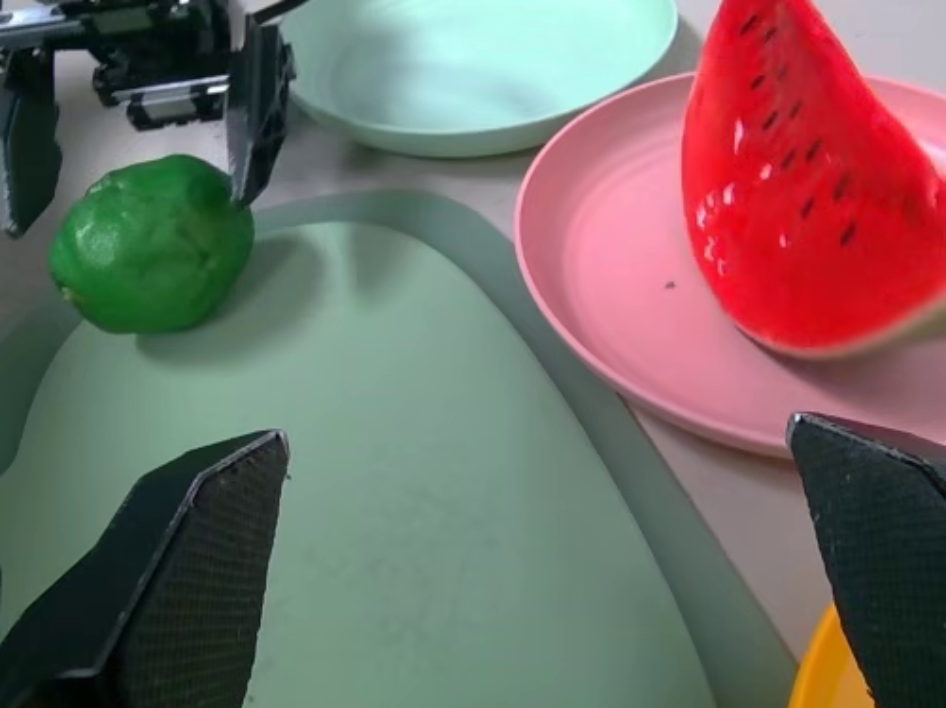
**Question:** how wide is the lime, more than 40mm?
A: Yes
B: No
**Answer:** A

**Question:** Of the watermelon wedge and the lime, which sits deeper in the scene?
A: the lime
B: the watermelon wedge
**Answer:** A

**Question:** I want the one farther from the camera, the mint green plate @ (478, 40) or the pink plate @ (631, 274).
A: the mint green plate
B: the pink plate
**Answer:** A

